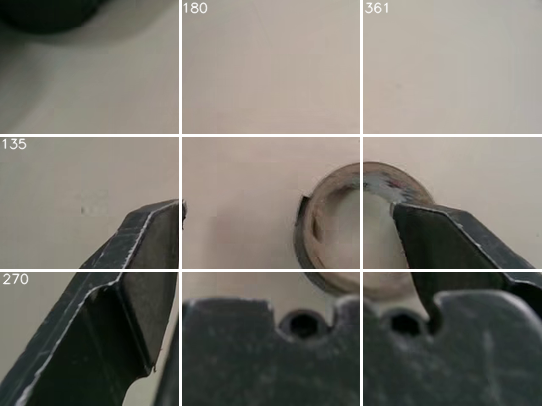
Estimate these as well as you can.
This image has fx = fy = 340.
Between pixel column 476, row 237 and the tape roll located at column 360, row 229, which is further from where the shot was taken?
the tape roll located at column 360, row 229
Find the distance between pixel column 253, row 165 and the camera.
13.8 cm
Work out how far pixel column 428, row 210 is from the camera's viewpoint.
8.4 cm
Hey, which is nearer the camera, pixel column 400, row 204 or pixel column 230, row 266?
pixel column 400, row 204
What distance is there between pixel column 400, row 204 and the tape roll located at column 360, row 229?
3.0 cm
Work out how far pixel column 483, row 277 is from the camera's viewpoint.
6.5 cm
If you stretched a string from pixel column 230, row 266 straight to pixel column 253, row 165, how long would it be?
4.2 cm
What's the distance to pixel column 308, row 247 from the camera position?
11.3 cm
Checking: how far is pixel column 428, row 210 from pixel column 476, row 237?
1.6 cm
